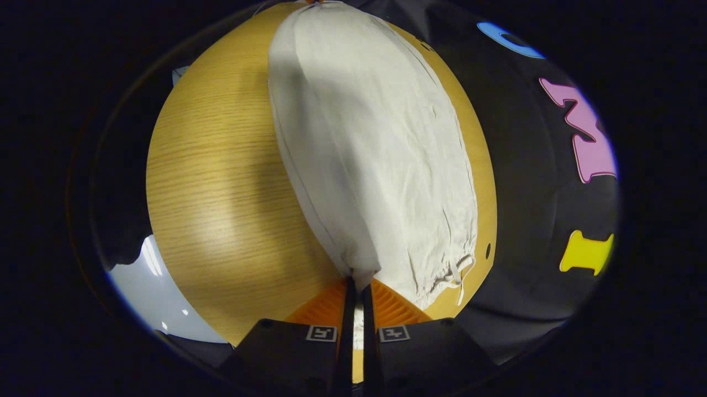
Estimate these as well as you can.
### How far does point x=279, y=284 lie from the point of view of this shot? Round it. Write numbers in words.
eleven centimetres

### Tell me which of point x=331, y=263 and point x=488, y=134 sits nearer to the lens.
point x=331, y=263

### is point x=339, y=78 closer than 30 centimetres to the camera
yes

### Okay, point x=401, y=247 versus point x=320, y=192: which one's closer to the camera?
point x=320, y=192

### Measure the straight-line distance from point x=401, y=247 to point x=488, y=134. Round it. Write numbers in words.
fifty-six centimetres

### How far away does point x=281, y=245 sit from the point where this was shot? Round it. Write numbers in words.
twelve centimetres

